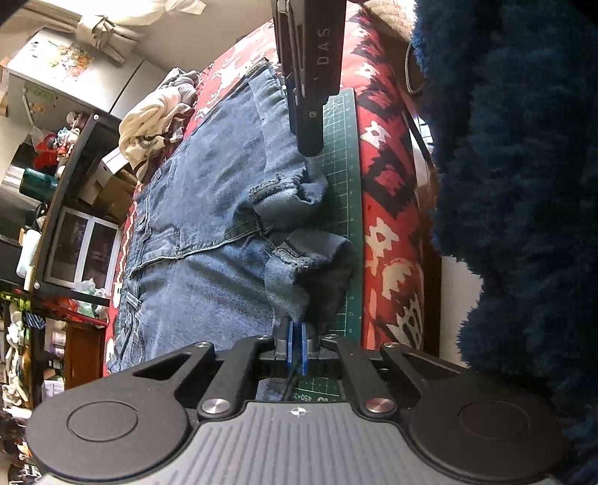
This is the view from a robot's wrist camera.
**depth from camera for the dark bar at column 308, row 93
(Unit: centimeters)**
About 13.8 cm

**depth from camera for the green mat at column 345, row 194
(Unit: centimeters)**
About 18.8 cm

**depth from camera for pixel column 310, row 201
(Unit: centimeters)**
About 16.7 cm

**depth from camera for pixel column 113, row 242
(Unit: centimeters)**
About 147.5 cm

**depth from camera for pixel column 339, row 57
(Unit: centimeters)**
About 11.5 cm

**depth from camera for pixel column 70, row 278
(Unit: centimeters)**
About 123.2 cm

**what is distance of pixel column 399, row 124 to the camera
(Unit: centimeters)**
About 19.4 cm

